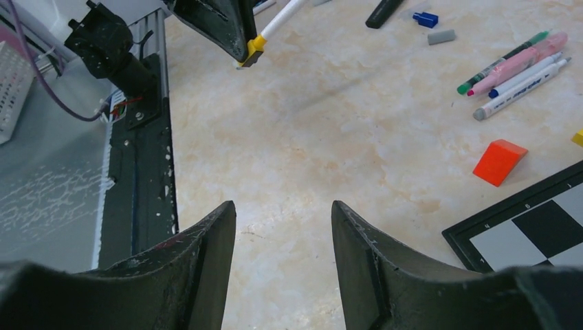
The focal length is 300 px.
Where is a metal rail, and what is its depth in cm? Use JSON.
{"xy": [137, 137], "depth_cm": 49.9}
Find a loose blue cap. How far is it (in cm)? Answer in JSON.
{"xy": [424, 19], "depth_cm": 39.8}
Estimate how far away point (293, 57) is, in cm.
46.9
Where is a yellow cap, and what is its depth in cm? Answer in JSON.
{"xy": [254, 49], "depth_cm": 26.0}
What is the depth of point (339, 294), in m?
0.275
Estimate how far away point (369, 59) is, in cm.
41.0
